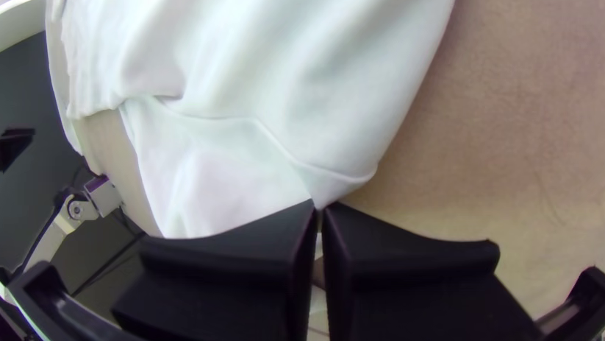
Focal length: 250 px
In the comparison between the spot at (387,98) and the spot at (246,183), the closer to the camera is the spot at (387,98).
The z-distance from the camera to the spot at (293,194) is 11.5 centimetres.
From the t-shirt at pixel (261,65) to the spot at (280,132) it is 2.7 centimetres.
In this image, the depth of the t-shirt at pixel (261,65) is roughly 8.8 centimetres.
The spot at (456,212) has a depth from the camera of 9.0 centimetres.
Of the spot at (509,259) and the spot at (106,136), the one sitting further away is the spot at (106,136).
In this image, the depth of the spot at (280,132) is roughly 9.9 centimetres.
